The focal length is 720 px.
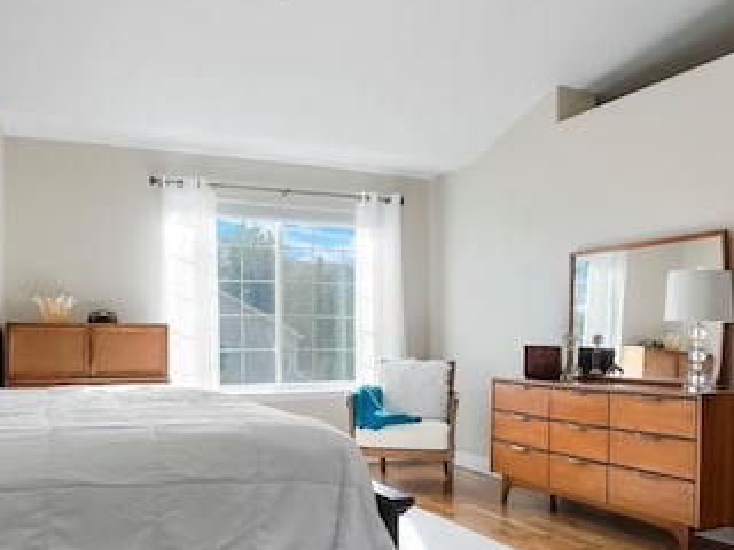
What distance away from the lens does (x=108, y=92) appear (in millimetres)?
4529

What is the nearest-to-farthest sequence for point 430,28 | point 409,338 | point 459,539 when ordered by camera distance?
point 459,539 < point 430,28 < point 409,338

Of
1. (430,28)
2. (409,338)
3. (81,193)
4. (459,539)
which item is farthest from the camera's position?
(409,338)

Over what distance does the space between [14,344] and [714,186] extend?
4.30 meters

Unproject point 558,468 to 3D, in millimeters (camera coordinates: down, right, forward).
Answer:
(1113, 1094, 4097)

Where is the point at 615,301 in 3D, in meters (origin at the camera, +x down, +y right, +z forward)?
(0.17, 1.51, 4.42)

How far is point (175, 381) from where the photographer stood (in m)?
5.36

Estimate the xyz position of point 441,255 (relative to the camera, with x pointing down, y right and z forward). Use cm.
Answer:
(-16, 65, 635)

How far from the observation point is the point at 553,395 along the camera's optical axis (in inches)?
164

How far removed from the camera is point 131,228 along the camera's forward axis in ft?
17.6

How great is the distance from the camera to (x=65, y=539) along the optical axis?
1621mm

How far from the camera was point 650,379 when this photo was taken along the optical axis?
4.12 meters

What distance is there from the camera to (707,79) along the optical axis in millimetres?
3990

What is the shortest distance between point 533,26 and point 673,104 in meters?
0.91

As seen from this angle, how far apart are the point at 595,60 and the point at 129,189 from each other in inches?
133

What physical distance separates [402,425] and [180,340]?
1781 mm

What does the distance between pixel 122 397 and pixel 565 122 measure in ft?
11.5

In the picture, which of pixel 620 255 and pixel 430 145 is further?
pixel 430 145

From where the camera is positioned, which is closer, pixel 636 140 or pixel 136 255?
pixel 636 140

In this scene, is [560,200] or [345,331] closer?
[560,200]

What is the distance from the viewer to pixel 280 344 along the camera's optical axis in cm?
587

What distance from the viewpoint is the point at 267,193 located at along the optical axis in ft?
19.1

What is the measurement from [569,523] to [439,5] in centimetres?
297
